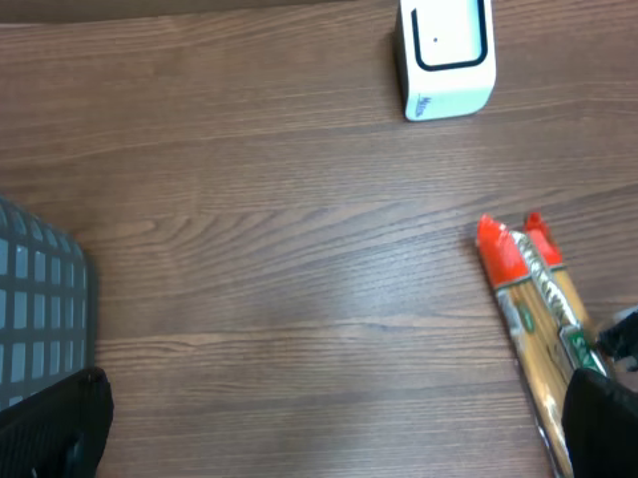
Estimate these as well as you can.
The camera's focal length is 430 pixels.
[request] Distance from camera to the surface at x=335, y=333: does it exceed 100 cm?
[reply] no
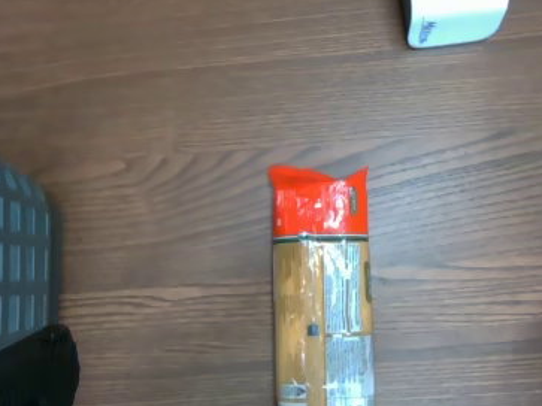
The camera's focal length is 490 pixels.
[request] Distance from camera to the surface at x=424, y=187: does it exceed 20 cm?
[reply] yes
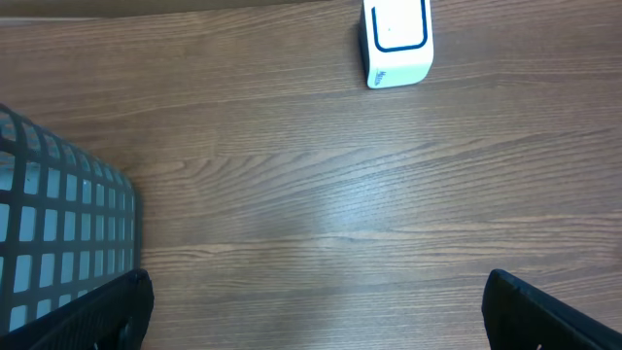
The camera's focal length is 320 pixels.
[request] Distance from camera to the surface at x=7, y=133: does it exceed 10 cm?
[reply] yes
